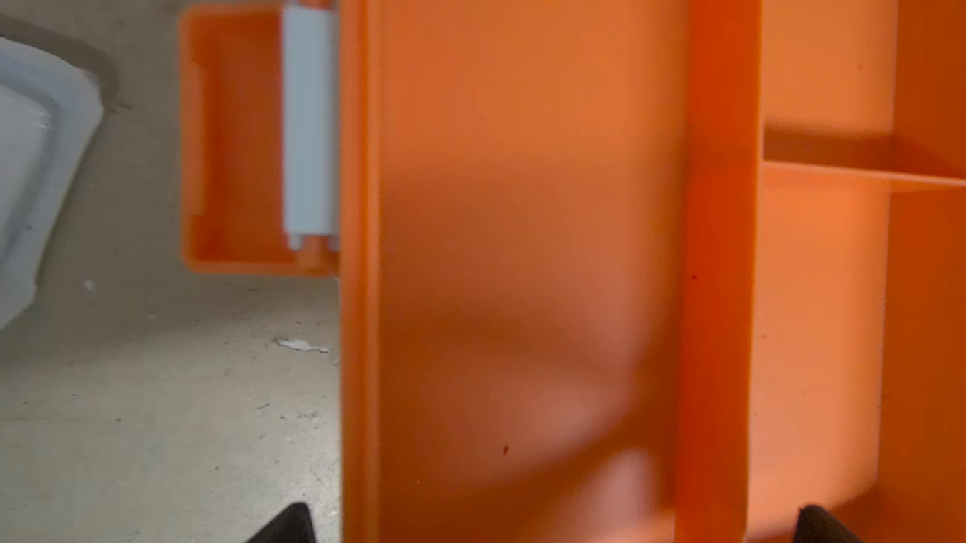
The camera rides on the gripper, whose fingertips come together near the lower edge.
Q1. In the camera's picture, would you move the gripper up or down to point at the orange tray near (679, 47)? Reply in plain English.
A1. Should be up.

Q2. If the gripper were to line up with the orange tray near (679, 47), would it shift left or right? Reply in plain English.
A2. Hmm, right.

